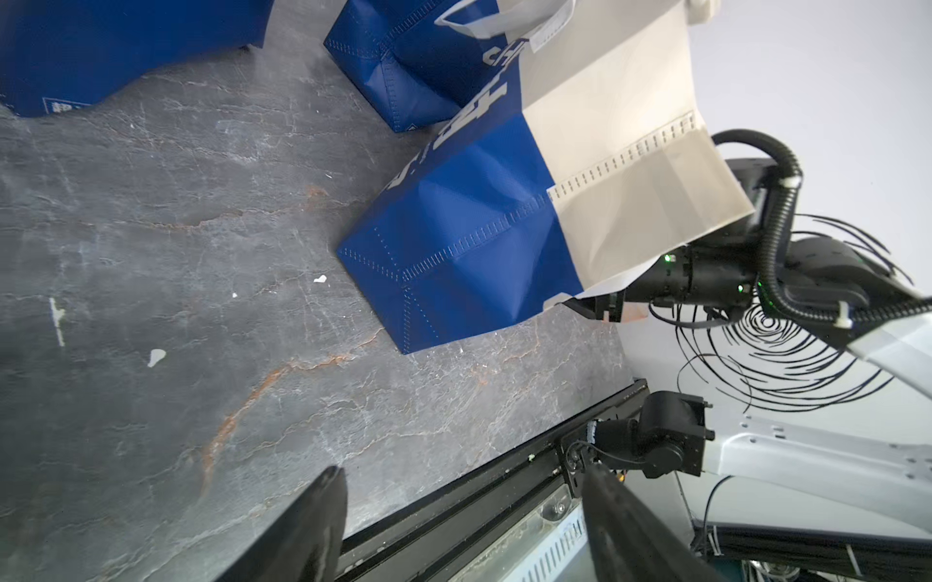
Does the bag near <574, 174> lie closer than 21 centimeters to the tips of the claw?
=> Yep.
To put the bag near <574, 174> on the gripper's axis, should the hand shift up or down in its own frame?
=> Up.
